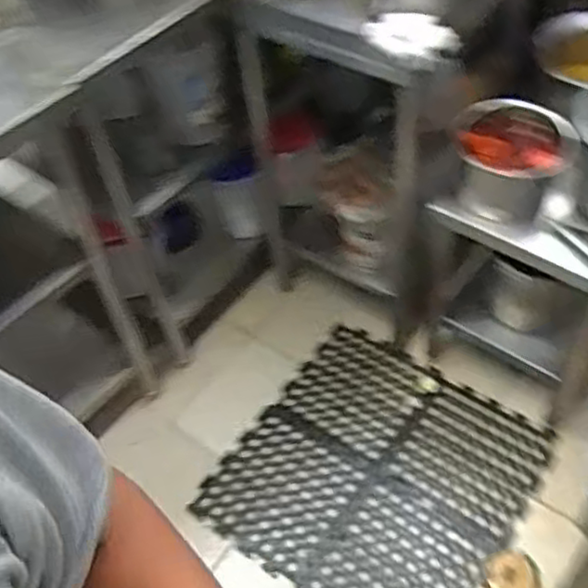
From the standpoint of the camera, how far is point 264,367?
1.717 meters

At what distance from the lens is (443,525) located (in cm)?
142.1

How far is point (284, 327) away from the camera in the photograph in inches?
69.10

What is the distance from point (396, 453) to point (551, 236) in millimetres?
589

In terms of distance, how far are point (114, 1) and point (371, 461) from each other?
1086 mm

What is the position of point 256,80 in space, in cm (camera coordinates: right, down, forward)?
(-7.6, -43.5, 141.7)

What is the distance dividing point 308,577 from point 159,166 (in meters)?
0.946

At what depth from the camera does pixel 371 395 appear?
63.53 inches

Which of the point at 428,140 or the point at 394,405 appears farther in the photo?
the point at 428,140

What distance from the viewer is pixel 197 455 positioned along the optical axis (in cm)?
158.9

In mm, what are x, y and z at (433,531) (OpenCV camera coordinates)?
(280, 476, 1416)

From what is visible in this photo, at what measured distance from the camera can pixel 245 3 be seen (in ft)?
4.178

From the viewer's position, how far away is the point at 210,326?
174.0cm

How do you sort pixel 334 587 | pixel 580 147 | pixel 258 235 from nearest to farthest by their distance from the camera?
pixel 580 147, pixel 334 587, pixel 258 235

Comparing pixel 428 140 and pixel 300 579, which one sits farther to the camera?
pixel 428 140

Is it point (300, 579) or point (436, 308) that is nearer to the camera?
point (300, 579)

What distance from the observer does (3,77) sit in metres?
1.332

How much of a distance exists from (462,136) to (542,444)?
0.710 m

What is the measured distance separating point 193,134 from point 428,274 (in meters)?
0.612

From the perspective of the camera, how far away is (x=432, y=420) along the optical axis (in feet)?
5.185

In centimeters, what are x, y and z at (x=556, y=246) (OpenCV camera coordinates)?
(46.6, -8.5, 123.2)

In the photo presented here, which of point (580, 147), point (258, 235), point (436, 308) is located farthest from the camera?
point (258, 235)

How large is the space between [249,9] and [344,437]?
0.911 m
